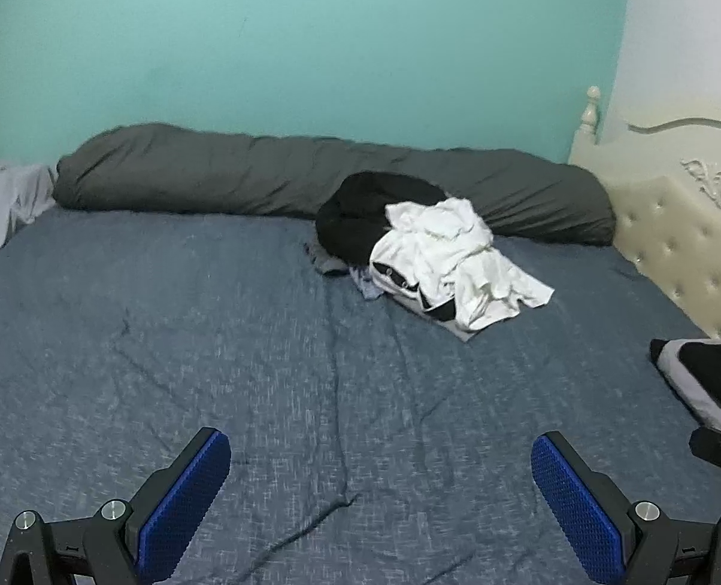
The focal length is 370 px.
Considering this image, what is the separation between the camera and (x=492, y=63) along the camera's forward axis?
103.3cm

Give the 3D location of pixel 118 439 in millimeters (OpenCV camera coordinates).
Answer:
(-303, 173, 355)

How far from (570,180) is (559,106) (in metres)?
0.368

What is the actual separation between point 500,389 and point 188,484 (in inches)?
20.48

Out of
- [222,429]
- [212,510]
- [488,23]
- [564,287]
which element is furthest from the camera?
[488,23]

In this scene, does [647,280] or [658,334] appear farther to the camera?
[647,280]

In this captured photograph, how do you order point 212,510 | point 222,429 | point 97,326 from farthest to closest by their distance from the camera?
point 97,326 → point 222,429 → point 212,510

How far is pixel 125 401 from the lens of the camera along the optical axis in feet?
1.325

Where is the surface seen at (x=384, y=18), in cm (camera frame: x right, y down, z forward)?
(6.2, -91.0, 96.0)

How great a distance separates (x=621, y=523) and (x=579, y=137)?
4.932 feet

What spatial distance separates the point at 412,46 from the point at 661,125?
0.844 meters

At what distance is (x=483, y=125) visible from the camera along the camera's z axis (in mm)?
1155

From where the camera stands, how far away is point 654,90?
809mm

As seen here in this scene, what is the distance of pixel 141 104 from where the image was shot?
41.11 inches

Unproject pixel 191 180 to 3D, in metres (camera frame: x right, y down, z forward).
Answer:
(-0.463, -0.311, 0.900)

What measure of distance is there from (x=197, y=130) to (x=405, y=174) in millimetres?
768

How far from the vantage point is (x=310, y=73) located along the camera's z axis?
1.057 metres

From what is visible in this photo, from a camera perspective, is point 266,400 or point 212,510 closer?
point 212,510

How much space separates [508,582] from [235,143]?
1.152 m

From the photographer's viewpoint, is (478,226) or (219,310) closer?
(219,310)

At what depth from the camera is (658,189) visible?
80.0cm

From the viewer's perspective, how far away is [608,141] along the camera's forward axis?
3.493 ft

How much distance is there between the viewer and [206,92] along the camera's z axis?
3.470 feet
